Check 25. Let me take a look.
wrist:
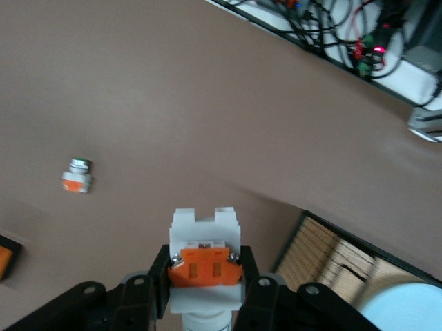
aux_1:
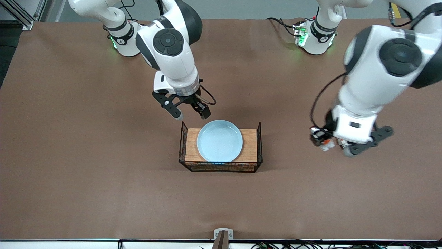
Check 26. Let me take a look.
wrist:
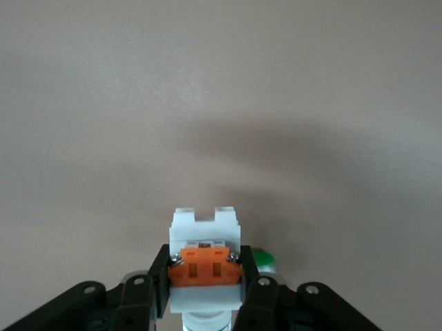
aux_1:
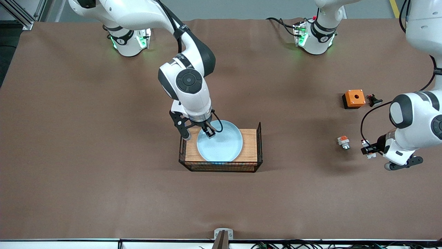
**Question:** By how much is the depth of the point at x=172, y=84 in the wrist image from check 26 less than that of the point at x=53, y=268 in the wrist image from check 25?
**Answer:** 31.1 cm

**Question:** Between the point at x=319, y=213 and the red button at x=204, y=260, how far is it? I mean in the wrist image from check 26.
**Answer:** 14.3 cm

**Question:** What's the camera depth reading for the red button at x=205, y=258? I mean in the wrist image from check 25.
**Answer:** 13.1 cm

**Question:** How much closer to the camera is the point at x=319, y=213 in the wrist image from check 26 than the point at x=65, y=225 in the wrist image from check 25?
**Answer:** 29.1 cm

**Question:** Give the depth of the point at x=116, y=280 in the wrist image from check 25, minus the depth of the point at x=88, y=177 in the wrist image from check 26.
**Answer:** 29.5 cm

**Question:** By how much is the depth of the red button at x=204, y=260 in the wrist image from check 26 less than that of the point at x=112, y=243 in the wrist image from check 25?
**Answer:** 40.0 cm

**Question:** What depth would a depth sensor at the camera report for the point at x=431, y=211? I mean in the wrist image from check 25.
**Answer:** 53.7 cm

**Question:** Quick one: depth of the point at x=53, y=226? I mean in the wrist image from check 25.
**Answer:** 52.9 cm

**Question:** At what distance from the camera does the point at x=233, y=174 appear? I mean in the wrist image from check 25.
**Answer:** 53.0 cm

